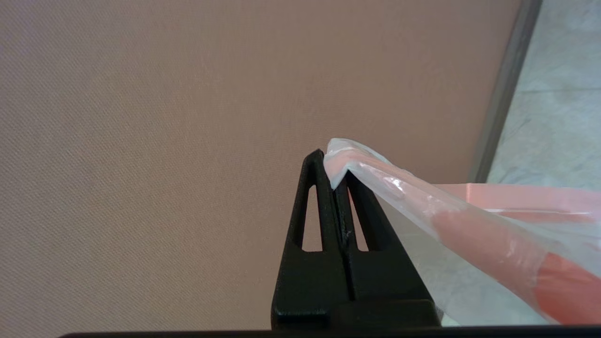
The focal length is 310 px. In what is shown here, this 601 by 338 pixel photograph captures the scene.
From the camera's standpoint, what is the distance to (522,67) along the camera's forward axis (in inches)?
18.07

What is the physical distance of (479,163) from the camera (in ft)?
1.411
